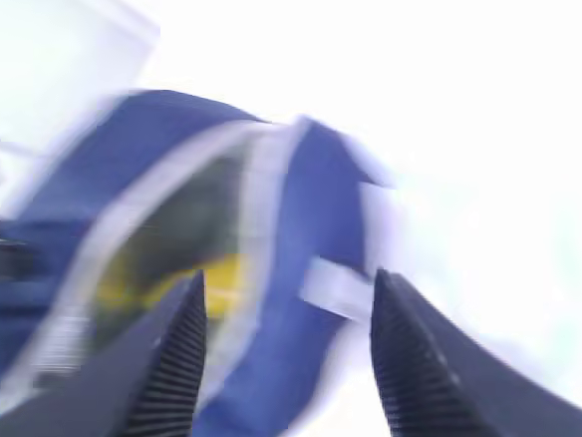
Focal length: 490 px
Question: camera to point (476,43) distance pls
Tell me briefly.
Answer: 35.0 cm, roughly.

Question: How far is point (388,52) from point (476,43)? Tell me briefly.
Answer: 8.4 cm or so.

Question: Depth-wise, point (48,405) or point (315,49): which comes first? Tell me briefly.
Answer: That's point (48,405).

Question: Determine the distance from point (556,351) to point (315,49). Tell me briefly.
Answer: Close to 34.4 cm.

Question: Length of the straight line joining point (48,405) and point (570,197)? Tell me briefly.
Answer: Roughly 29.5 cm in a straight line.

Question: Could you estimate how far point (570,197) is from the camera? Tell me briefly.
Answer: Depth: 28.6 cm.

Question: Estimate the distance from the camera to point (388,52). Tell me briefly.
Answer: That's 41.5 cm.

